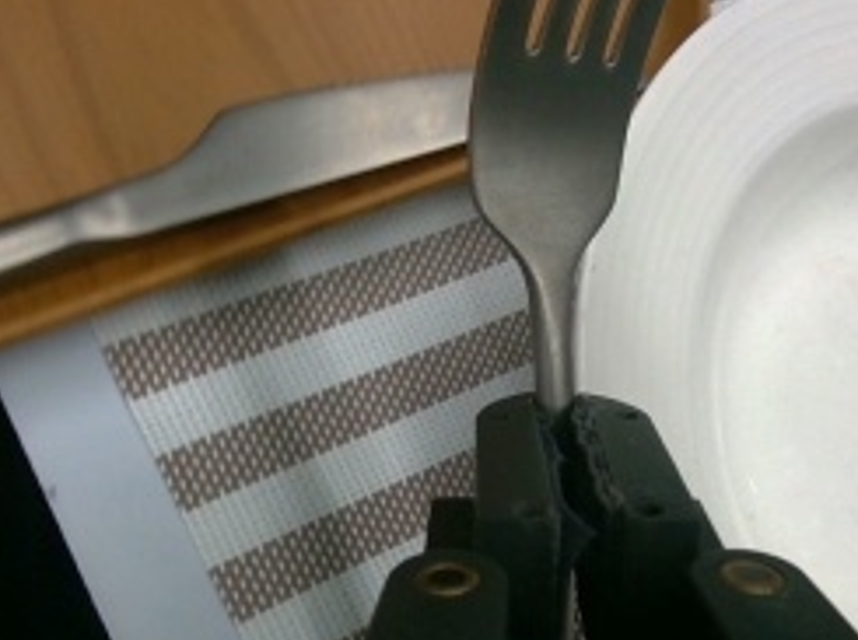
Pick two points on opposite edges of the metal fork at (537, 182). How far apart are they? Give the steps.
Actual size ≈ 2.0 cm
Edges: (471, 165), (610, 201)
Apparent size = √((610 - 471)² + (201 - 165)²) = 144 px
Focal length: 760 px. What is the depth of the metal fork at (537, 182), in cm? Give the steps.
Depth = focal length · actual size / apparent size = 760 · 2.0 / 144 = 10.6 cm
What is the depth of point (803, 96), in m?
0.164
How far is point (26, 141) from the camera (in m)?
0.136
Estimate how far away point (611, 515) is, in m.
0.077
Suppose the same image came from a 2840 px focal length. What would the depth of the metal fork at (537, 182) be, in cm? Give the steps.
Depth = focal length · actual size / apparent size = 2840 · 2.0 / 144 = 39.4 cm
